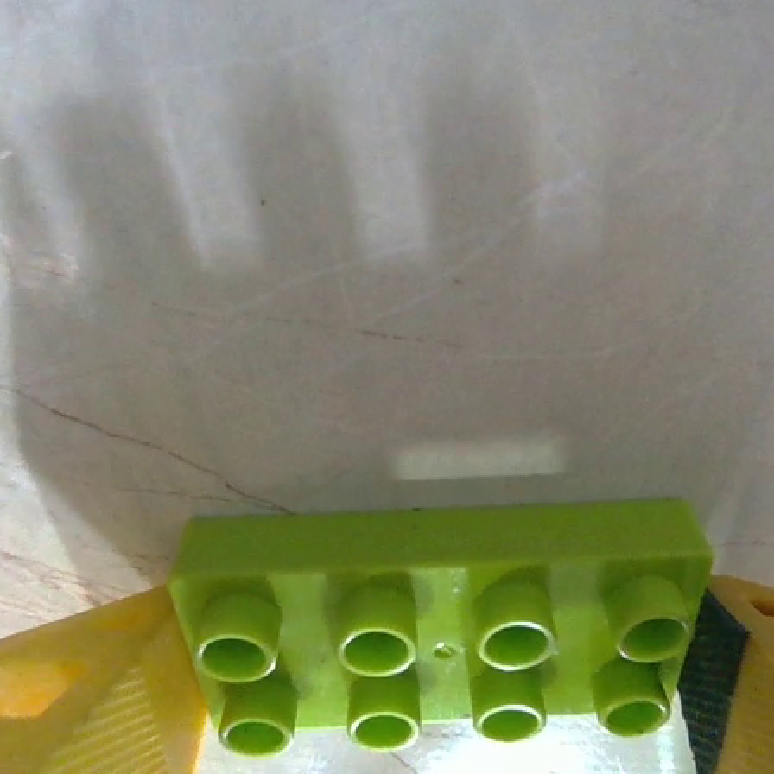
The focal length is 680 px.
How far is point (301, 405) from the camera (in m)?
0.08
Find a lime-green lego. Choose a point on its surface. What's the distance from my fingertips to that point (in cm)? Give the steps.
Where the fingertips would meet: at (445, 617), depth ~ 9.3 cm
Lime-green lego: at (375, 626), depth ~ 7.7 cm
Ahead = object depth - fingertip depth = 7.7 - 9.3 = -1.6 cm
Right of the fingertips ~ -0.8 cm
Down from the fingertips ~ -0.5 cm
Straight-line distance = sqrt(ahead**2 + right**2 + down**2) = sqrt((-1.6)**2 + (-0.8)**2 + (-0.5)**2) = 1.9 cm
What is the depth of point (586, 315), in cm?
7.2
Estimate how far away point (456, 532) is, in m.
0.08
